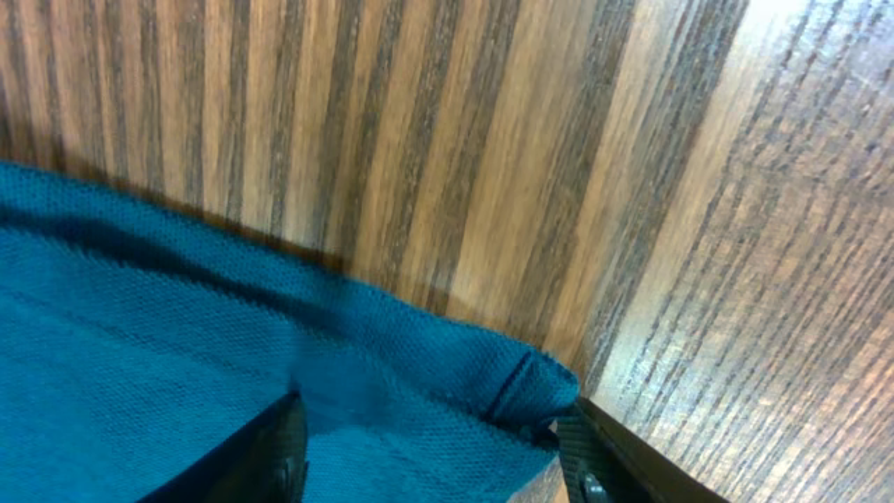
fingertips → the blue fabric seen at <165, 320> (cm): 6
